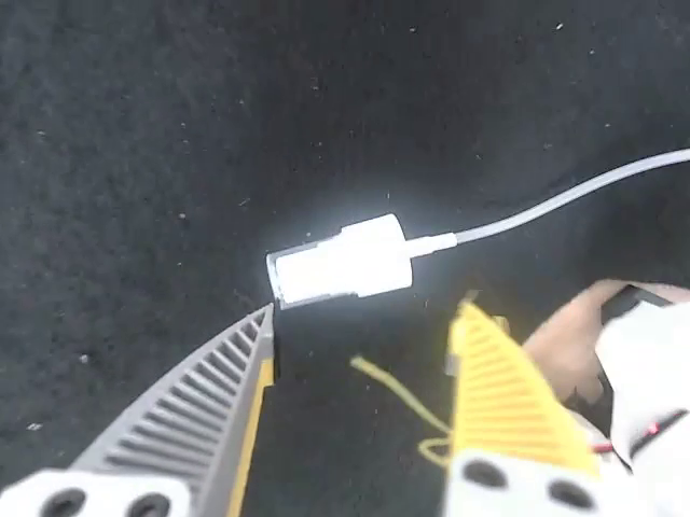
Range to the surface at x=375, y=335 (centimetres)? No need to be exact.
Close to 17 cm.
Please estimate how far the surface at x=136, y=240 lies from the surface at x=198, y=147. Use centimetres. No need to be exact.
It comes to 4 cm.
How far away does the surface at x=136, y=240 sit from the point where this was shot (centimetres)? No need to be exact.
It's about 16 cm away.
What depth does the camera see the surface at x=581, y=251 at (centimetres)? No need to be exact.
Somewhere near 18 cm.
From the camera's point of view, is the surface at x=25, y=316 more than 40 cm away? (Y/N)
N.
